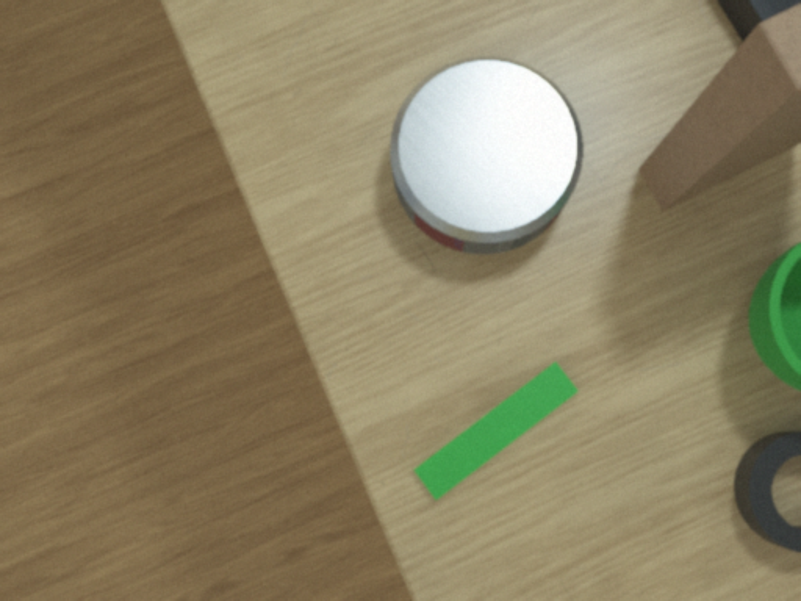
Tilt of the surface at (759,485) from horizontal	0°
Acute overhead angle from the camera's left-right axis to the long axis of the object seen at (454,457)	37°
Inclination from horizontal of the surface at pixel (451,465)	0°
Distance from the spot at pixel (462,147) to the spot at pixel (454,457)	137 millimetres
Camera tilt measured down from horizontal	82°
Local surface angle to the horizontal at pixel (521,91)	0°
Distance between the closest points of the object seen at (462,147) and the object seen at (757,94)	31 millimetres
